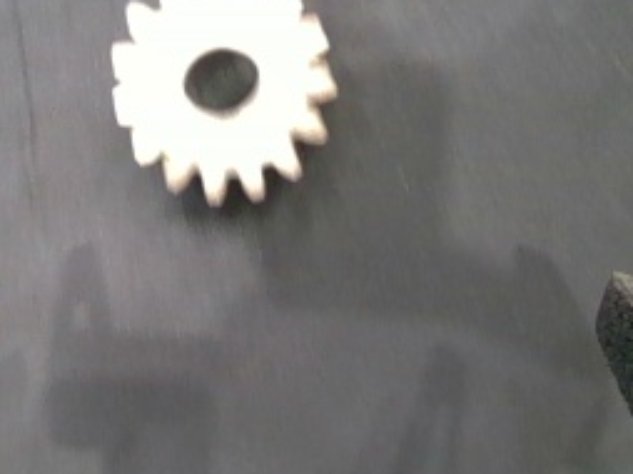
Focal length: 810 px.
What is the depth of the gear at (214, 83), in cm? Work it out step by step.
Real size ≈ 4.3 cm
Endpoints: (123, 126), (322, 33)
Size in the image = √((322 − 123)² + (126 − 33)²) = 220 px
Distance = focal length × real size ÷ size in the image = 810 × 4.3 ÷ 220 = 15.8 cm
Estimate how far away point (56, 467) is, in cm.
20.4
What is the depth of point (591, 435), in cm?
18.3
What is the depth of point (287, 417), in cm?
19.3
